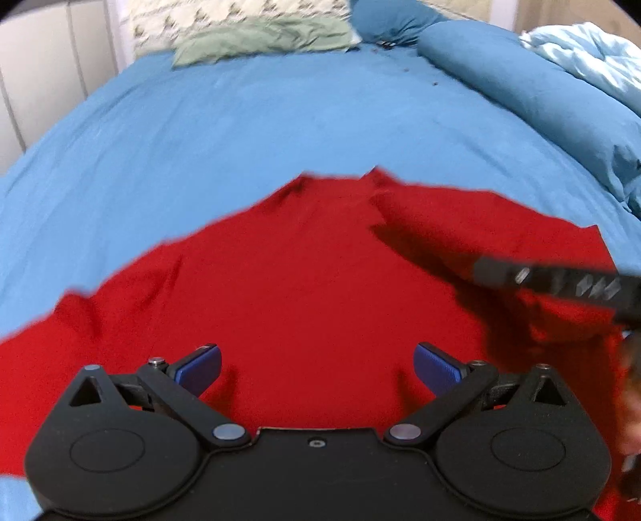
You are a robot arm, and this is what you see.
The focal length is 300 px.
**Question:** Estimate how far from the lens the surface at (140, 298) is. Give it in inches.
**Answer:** Looks like 7.5 in.

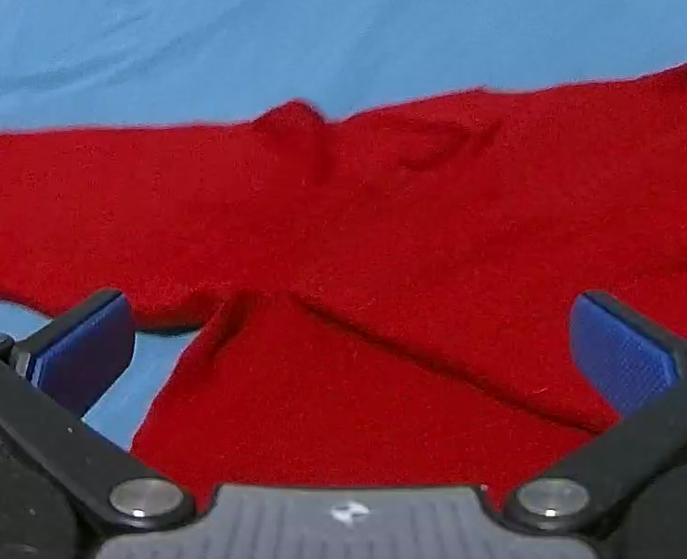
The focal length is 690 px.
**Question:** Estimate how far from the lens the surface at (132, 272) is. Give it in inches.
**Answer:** Looks like 12.1 in.

